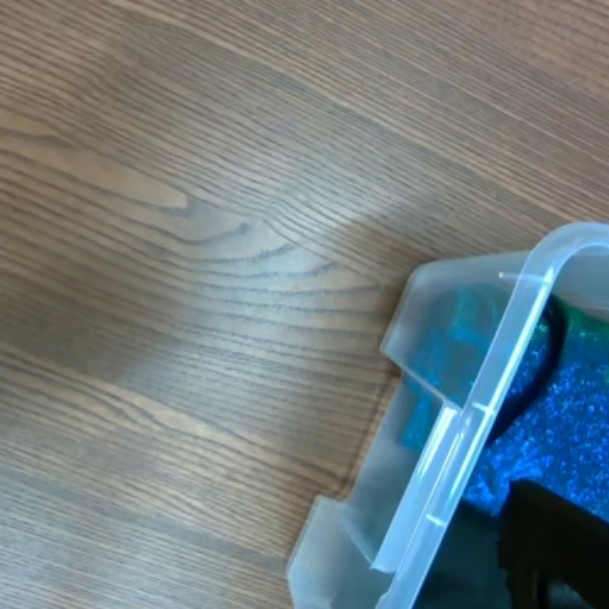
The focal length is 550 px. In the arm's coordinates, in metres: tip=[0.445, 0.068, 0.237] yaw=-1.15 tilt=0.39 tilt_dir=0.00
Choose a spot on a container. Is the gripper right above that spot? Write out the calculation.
Container: at (384, 564)
Where the gripper would land: (163, 322)
Gap right in the picture ≈ 0.089 m
Gap up in the picture ≈ -0.090 m
Picture right, in the arm's axes = (cos(yaw), sin(yaw)) = (cos(-1.15), sin(-1.15)) = (0.408, -0.913)
Picture up, in the arm's axes = (-sin(yaw), cos(yaw)) = (0.913, 0.408)
Move = gap right × picture right + gap up × picture up = 0.089 × (0.408, -0.913) + (-0.090) × (0.913, 0.408) = (-0.046, -0.118) m
Goal = tip + move = (0.445, 0.068) + (-0.046, -0.118) = (0.399, -0.050) m
Length of the move = √((-0.046)² + (-0.118)²) = 0.127 m
Lined up (within 0.02 m)? 0.127 ≥ 0.02, so no
